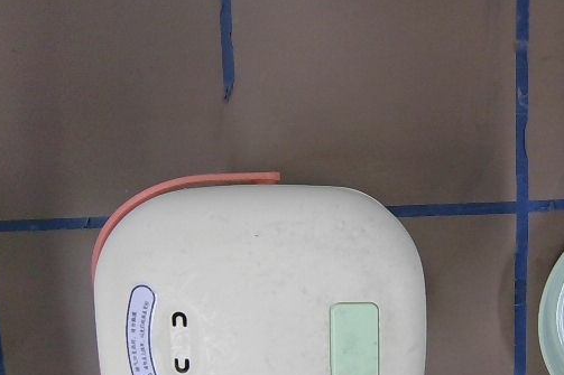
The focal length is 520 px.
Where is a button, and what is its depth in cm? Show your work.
Position in the image: (354, 343)
Opposite edges: (330, 344), (379, 344)
Span in pixels = 379 − 330 = 49 px
Physical span ≈ 2.6 cm
Depth = focal length × physical span ÷ span in pixels = 520 × 2.6 ÷ 49 = 27.6 cm
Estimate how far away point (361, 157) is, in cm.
43.8
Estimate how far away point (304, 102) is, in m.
0.43
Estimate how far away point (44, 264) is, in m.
0.47
